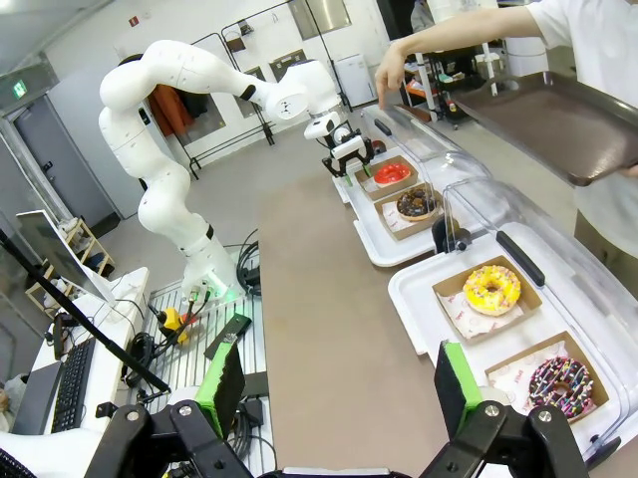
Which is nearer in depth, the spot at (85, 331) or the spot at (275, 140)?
spot at (85, 331)
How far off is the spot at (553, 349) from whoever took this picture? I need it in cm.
43.6
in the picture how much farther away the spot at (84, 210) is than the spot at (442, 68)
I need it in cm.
99.2
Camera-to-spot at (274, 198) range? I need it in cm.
111.5
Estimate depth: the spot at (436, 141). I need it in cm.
64.9
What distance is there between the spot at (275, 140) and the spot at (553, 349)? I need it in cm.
399.6
